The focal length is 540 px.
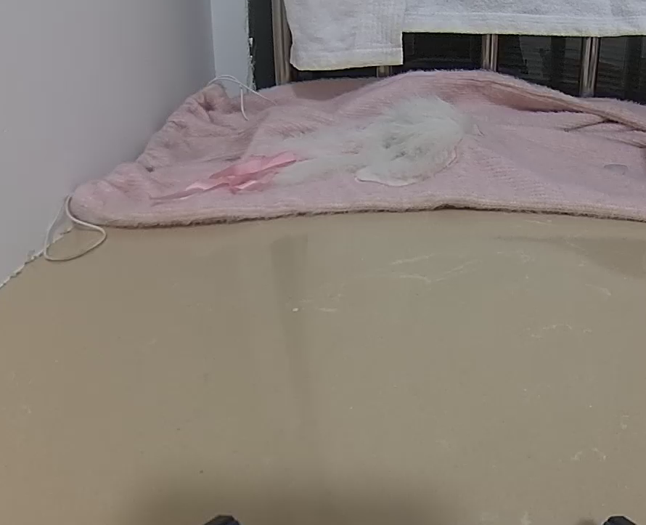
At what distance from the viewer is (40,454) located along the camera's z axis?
19.6cm

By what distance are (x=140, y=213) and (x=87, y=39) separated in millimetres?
220

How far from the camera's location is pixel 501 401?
0.19m

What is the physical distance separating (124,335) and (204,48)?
611mm

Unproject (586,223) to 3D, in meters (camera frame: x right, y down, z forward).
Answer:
(0.185, -0.035, 0.354)

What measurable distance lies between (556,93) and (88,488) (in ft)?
2.03

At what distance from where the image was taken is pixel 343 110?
572mm

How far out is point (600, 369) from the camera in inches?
8.04

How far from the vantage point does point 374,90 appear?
0.60 m

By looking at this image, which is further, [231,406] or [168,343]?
[168,343]

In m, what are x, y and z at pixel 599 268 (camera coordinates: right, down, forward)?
(0.163, -0.002, 0.292)

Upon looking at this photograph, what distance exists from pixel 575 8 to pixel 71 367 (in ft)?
2.03

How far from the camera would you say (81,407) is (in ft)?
0.73

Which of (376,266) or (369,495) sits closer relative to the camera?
(369,495)

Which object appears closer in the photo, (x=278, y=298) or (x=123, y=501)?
(x=123, y=501)

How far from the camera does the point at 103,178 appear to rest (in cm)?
49.5

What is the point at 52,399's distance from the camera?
23.1 cm

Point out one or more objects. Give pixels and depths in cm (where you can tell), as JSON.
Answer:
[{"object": "beige table", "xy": [424, 380], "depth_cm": 21.2}, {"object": "thin white cord", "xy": [75, 234]}, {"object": "pink bow", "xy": [242, 173], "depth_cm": 44.5}, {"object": "pink knitted garment", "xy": [496, 161], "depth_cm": 40.4}]
